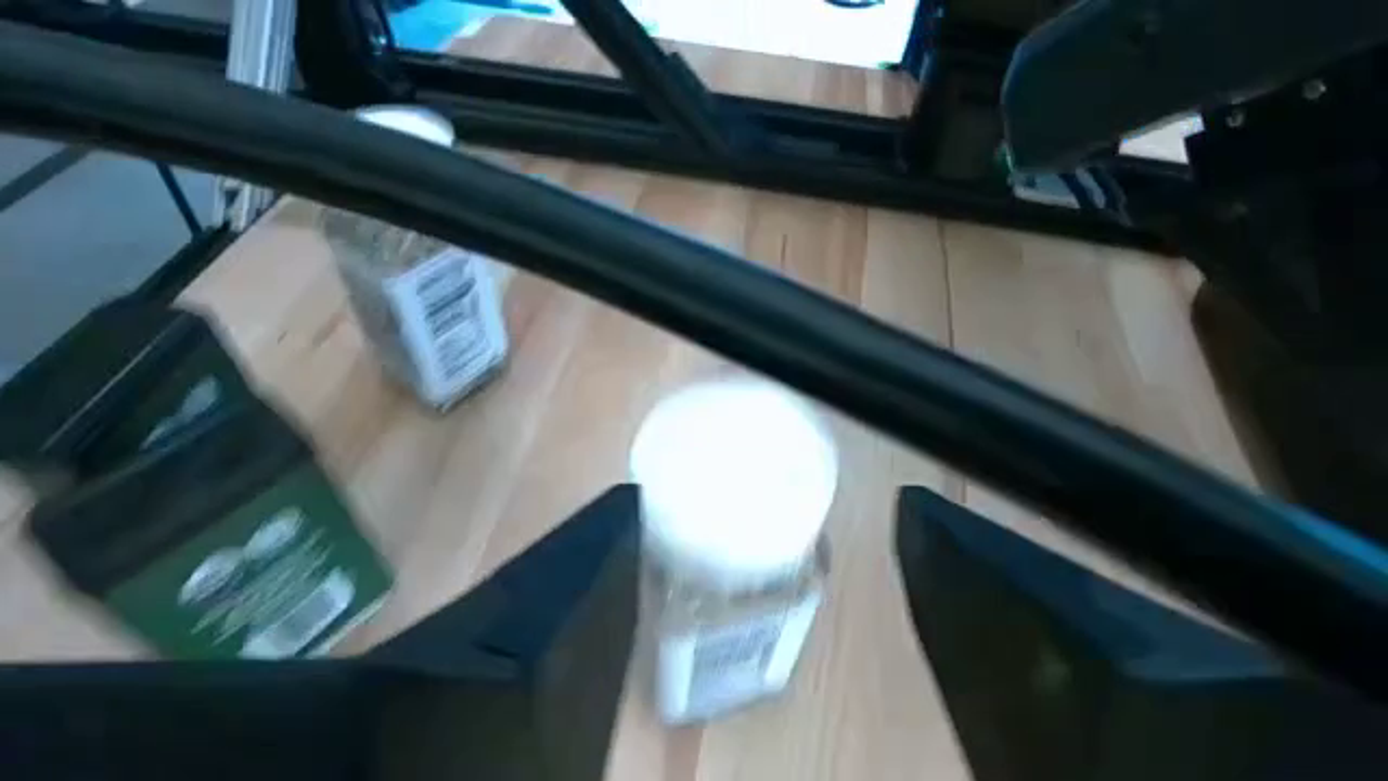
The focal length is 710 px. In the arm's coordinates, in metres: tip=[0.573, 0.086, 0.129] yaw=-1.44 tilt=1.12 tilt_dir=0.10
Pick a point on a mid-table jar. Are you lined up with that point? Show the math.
Mid-table jar: pixel (736, 545)
Spot straight below the gripper: (704, 775)
Offset right in the picture ≈ -0.003 m
Offset up in the picture ≈ 0.011 m
Picture right, in the arm's axes = (cos(yaw), sin(yaw)) = (cos(-1.44), sin(-1.44)) = (0.130, -0.991)
Picture up, in the arm's axes = (-sin(yaw), cos(yaw)) = (0.991, 0.130)
Move = offset right · picture right + offset up · picture up = -0.003 · (0.130, -0.991) + 0.011 · (0.991, 0.130) = (0.011, 0.004) m
New position = tip + move = (0.573, 0.086) + (0.011, 0.004) = (0.584, 0.090) m
Length of the move = √(0.011² + 0.004²) = 0.012 m
Lined up (within 0.02 m)? 0.012 < 0.02, so yes
